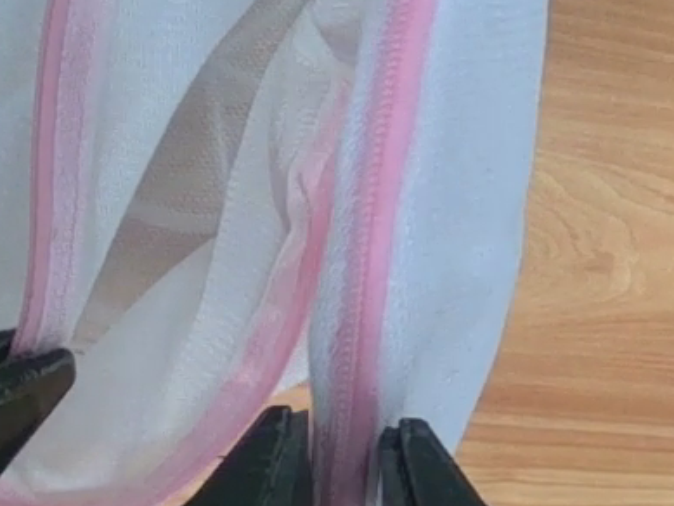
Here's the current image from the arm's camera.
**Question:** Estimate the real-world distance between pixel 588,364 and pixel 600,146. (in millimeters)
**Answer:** 69 millimetres

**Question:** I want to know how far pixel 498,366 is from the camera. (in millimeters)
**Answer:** 342 millimetres

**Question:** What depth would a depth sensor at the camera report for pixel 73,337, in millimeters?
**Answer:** 229 millimetres

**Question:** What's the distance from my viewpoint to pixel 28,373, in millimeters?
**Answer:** 203 millimetres

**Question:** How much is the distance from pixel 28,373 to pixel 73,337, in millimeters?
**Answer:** 26 millimetres

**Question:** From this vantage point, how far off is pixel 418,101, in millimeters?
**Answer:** 139 millimetres

